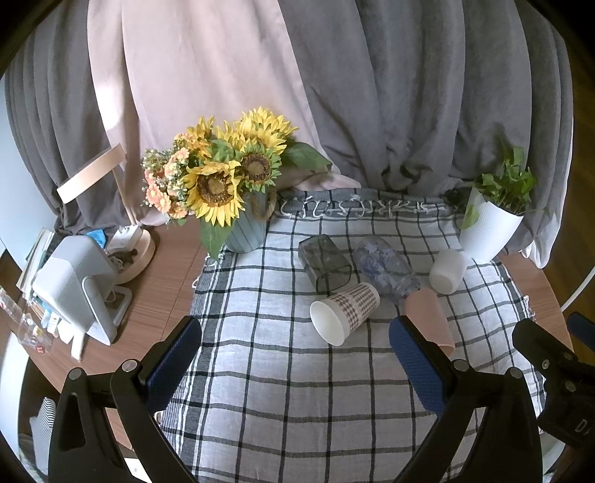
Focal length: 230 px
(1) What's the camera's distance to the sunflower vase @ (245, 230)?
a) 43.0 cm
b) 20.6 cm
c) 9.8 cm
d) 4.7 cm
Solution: a) 43.0 cm
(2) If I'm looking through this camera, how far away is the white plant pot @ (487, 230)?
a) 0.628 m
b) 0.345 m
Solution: b) 0.345 m
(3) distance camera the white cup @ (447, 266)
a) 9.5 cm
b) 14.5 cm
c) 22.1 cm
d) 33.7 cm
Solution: d) 33.7 cm
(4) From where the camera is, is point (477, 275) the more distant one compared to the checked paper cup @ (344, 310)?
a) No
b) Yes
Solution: b) Yes
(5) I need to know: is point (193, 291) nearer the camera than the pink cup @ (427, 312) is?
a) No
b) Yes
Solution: a) No
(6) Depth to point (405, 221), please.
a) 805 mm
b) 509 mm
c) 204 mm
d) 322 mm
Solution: b) 509 mm
